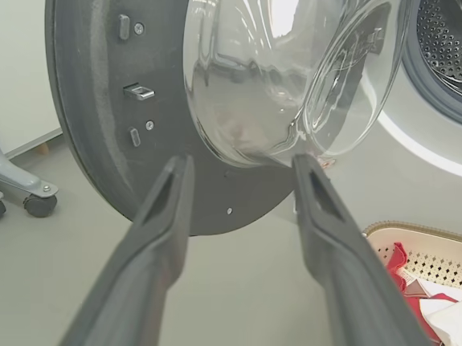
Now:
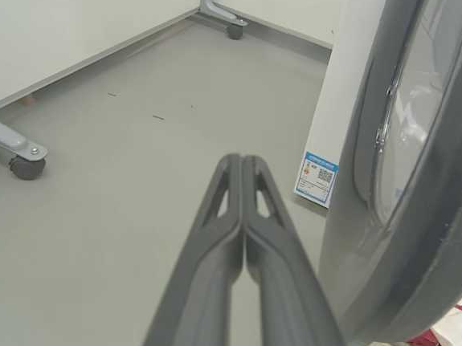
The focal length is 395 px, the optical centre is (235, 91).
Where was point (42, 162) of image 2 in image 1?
[53, 199]
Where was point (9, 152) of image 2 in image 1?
[23, 192]
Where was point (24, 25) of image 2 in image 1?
[38, 79]
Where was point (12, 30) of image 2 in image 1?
[27, 84]
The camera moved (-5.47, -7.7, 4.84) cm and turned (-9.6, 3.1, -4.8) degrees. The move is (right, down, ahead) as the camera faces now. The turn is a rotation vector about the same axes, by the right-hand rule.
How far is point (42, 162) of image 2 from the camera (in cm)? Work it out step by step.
Same point in image 1: (53, 199)
Lens distortion: small
Corrected for the turn = (53, 199) rotated by (9.6, -3.1, 4.8) degrees = (26, 116)
Disparity in y = 116 - 162 = -46 px
Pixels from centre = 116 - 91 = 25 px
Depth = (focal length * move down - pixels from centre * move ahead) / disparity = (395 * (-7.7) - 25 * 4.84) / (-46) = (-3041.5 - 121) / (-46) = -3162.5 / (-46) = 68.8 cm
